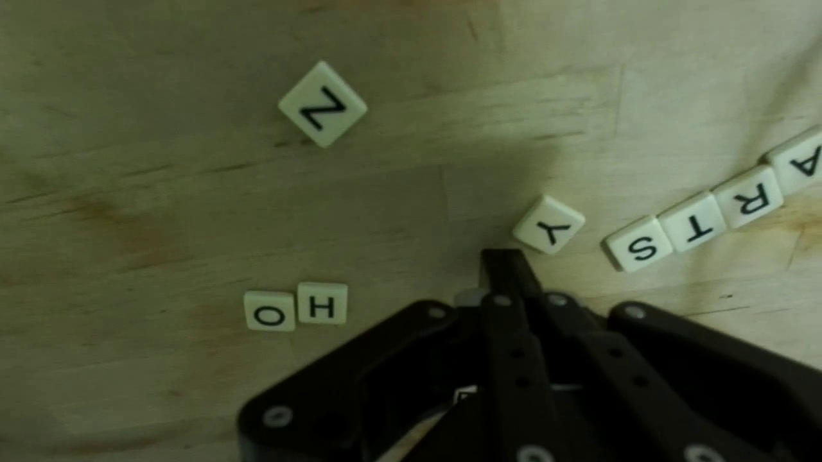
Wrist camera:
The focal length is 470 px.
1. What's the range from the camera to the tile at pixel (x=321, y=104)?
0.134 m
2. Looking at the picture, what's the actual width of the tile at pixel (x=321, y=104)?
0.018 m
